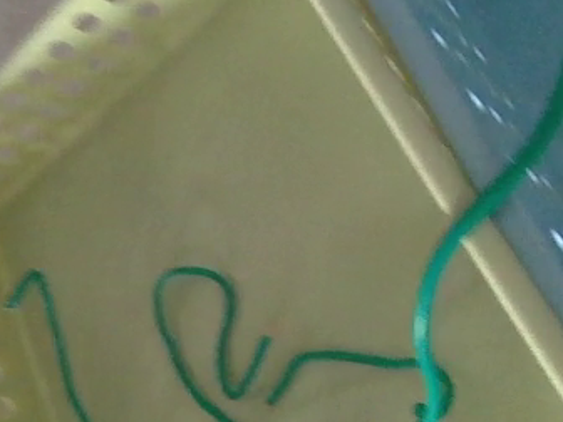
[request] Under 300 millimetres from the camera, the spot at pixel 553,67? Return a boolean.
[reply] True
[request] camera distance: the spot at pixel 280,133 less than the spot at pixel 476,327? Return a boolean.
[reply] False
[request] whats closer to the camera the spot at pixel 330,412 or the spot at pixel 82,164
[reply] The spot at pixel 330,412.
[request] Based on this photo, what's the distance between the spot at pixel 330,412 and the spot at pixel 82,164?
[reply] About 139 millimetres.
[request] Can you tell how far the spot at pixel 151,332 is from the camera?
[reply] About 241 millimetres.
